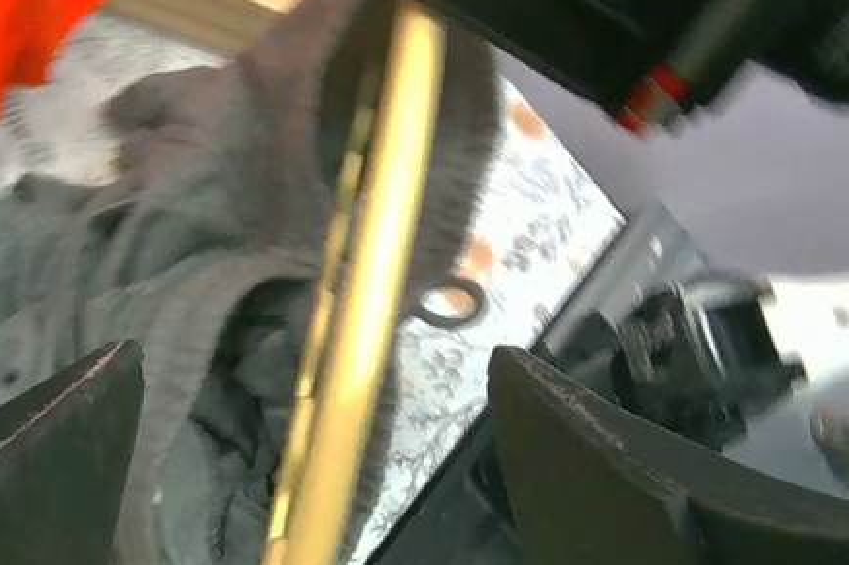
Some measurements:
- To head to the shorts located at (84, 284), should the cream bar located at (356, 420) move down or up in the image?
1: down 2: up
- 2
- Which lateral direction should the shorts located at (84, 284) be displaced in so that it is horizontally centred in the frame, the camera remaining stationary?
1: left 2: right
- 2
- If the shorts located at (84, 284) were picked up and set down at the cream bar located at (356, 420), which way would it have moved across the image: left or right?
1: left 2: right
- 2
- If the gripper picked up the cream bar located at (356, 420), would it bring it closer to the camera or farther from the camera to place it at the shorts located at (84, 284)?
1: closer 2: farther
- 2
